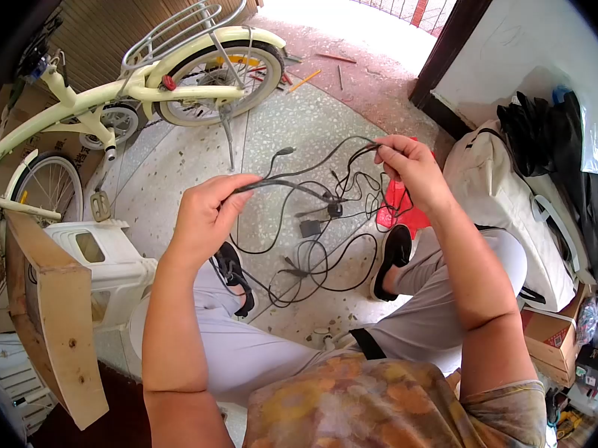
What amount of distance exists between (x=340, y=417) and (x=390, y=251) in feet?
1.551

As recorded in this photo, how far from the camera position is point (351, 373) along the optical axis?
25.1 centimetres

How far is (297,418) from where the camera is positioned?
0.577ft

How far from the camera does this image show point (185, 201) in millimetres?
211

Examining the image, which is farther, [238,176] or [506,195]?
[506,195]

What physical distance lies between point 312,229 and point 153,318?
51.3 cm

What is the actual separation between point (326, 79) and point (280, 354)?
33.89 inches

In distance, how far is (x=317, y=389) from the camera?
0.219m

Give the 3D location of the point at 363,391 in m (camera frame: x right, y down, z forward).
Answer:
(0.071, 0.186, 0.199)

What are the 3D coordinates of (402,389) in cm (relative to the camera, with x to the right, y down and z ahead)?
(11.4, 18.3, 18.5)

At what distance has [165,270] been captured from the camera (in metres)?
0.207

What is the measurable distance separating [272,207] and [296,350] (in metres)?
0.431

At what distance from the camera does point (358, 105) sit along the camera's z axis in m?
0.704

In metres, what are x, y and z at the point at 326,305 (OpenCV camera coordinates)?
(0.081, 0.242, 0.650)

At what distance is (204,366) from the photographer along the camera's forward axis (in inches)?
8.93

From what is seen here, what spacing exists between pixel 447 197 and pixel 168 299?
12.79 inches

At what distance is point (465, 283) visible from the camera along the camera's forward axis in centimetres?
22.3

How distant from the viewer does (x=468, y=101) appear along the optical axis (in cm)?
51.2

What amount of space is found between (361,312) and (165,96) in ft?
2.550
